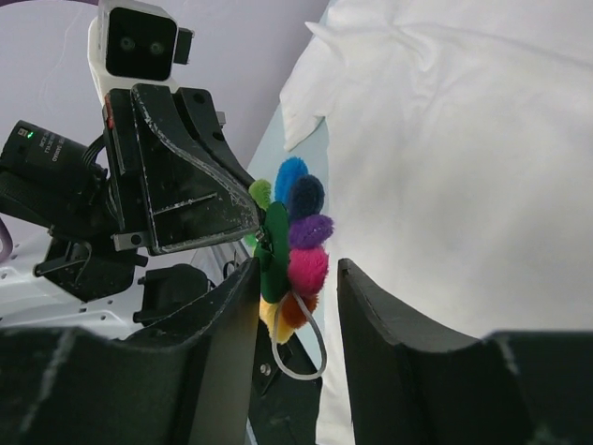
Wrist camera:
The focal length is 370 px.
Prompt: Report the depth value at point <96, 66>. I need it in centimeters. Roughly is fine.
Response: Its depth is about 23 cm.

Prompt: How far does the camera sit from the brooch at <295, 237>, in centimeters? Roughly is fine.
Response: Maybe 13 cm.

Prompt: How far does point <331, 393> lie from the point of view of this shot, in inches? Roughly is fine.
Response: 14 in.

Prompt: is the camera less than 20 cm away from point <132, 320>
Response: No.

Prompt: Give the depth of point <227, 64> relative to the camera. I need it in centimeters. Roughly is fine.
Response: Depth: 63 cm.

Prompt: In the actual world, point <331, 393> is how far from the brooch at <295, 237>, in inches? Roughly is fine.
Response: Somewhere around 11 in.

